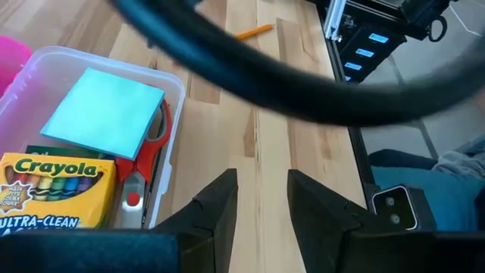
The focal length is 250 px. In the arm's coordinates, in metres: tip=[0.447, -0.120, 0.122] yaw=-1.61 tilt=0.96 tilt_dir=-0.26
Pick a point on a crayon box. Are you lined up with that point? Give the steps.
Crayon box: pixel (53, 190)
Spot straight below the gripper: (212, 239)
Offset right in the picture ≈ -0.118 m
Offset up in the picture ≈ 0.017 m
Picture right, in the arm's axes = (cos(yaw), sin(yaw)) = (cos(-1.61), sin(-1.61)) = (-0.039, -0.999)
Picture up, in the arm's axes = (-sin(yaw), cos(yaw)) = (0.999, -0.039)
Move = offset right × picture right + offset up × picture up = -0.118 × (-0.039, -0.999) + 0.017 × (0.999, -0.039) = (0.022, 0.117) m
Goal = tip + move = (0.447, -0.120) + (0.022, 0.117) = (0.469, -0.003) m
Length of the move = √(0.022² + 0.117²) = 0.119 m
Lined up (within 0.02 m)? 0.119 ≥ 0.02, so no
